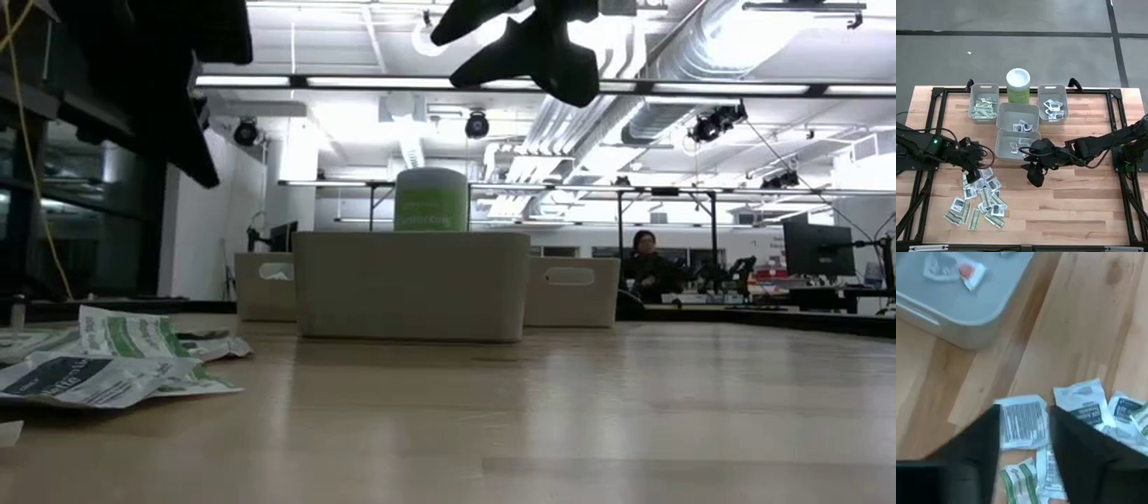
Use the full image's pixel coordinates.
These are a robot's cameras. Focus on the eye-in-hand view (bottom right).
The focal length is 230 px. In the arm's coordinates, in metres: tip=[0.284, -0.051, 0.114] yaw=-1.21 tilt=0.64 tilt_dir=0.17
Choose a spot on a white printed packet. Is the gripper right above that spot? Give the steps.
White printed packet: at (1020, 422)
Spot straight below the gripper: (1000, 431)
Gap right in the picture: about 0.019 m
Gap up in the picture: about 0.009 m
Picture right, in the arm's axes = (cos(yaw), sin(yaw)) = (cos(-1.21), sin(-1.21)) = (0.353, -0.936)
Picture up, in the arm's axes = (-sin(yaw), cos(yaw)) = (0.936, 0.353)
Move = gap right * picture right + gap up * picture up = 0.019 * (0.353, -0.936) + 0.009 * (0.936, 0.353) = (0.015, -0.015) m
Target = tip + move = (0.284, -0.051) + (0.015, -0.015) = (0.299, -0.066) m
Distance to move = sqrt(0.015^2 + (-0.015)^2) = 0.021 m
Lined up (within 0.02 m)? 0.021 >= 0.02, so no
